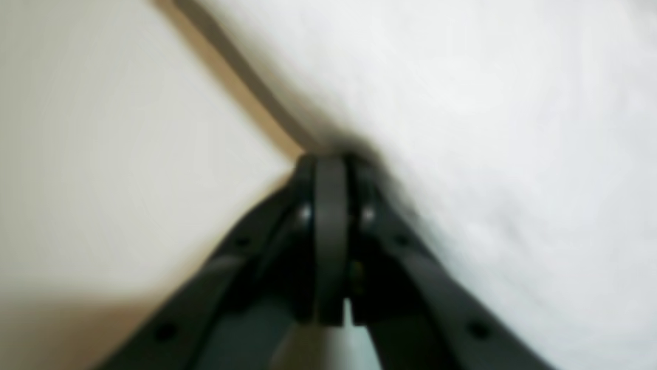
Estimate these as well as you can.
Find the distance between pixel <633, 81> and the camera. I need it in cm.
12.4
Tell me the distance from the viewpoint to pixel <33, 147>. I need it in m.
0.138
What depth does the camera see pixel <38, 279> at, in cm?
14.3
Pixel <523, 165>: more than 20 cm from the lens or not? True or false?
False.
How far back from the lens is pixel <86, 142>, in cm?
13.6
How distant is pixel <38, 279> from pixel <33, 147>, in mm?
48
